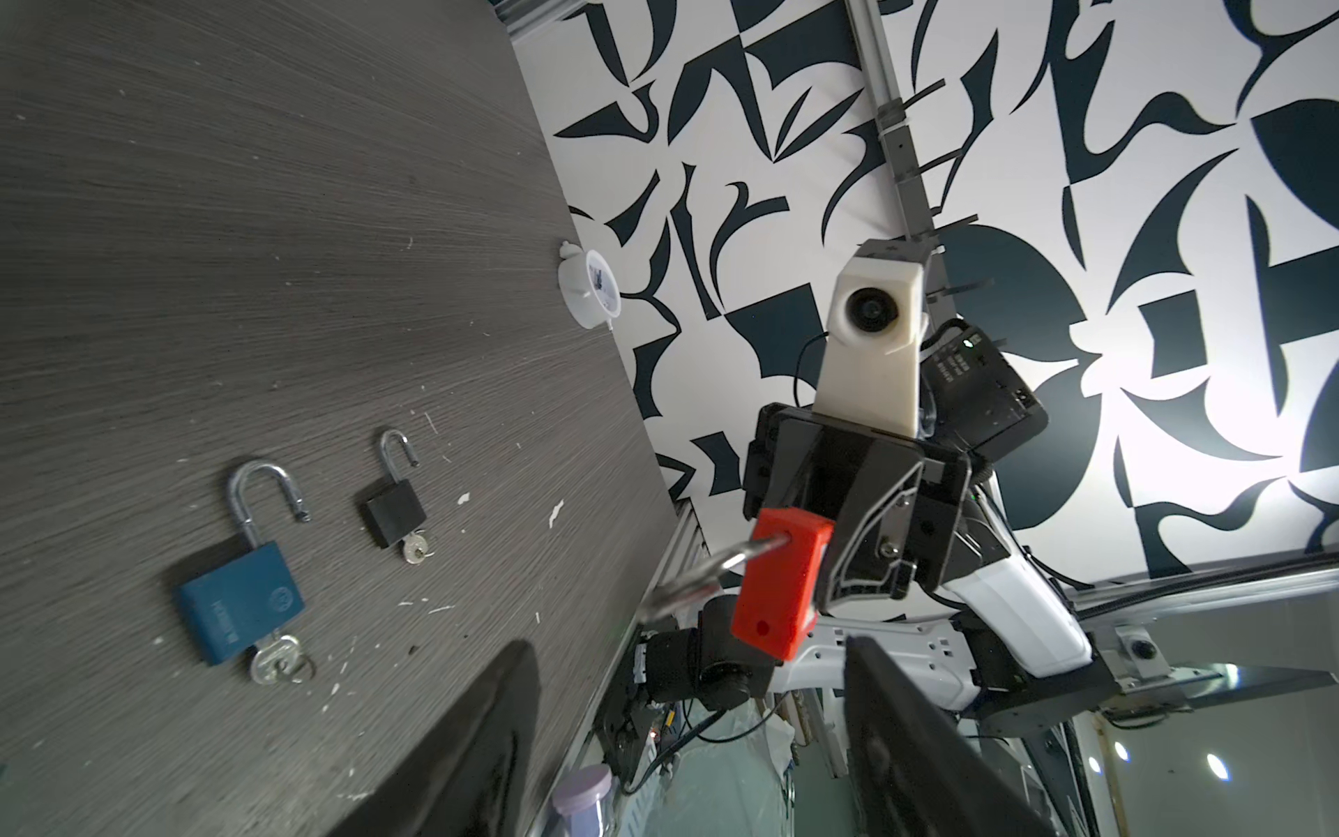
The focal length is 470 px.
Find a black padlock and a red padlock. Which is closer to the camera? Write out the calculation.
Black padlock: at (397, 515), depth ≈ 28.2 cm
Red padlock: at (774, 608), depth ≈ 14.2 cm
Comparison: 14.2 < 28.2
Answer: red padlock
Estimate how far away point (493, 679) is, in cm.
7.8
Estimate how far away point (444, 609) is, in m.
0.308
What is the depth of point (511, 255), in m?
0.498
